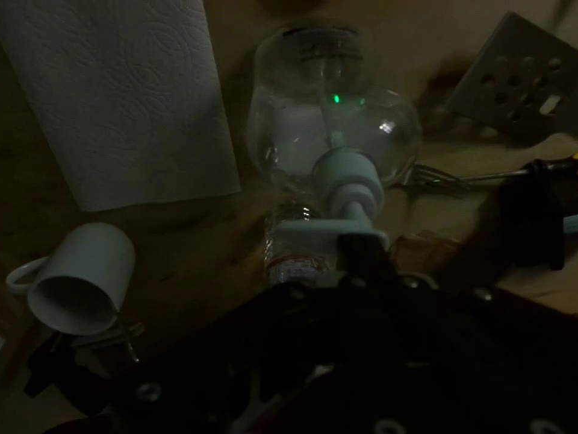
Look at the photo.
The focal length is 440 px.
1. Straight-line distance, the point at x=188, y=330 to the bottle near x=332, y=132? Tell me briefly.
About 43.1 centimeters.
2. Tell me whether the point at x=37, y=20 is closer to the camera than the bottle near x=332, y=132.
no
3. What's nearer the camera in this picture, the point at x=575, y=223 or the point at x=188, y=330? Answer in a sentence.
The point at x=575, y=223 is in front.
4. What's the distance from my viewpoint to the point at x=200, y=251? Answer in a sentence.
It's 50.3 centimeters away.
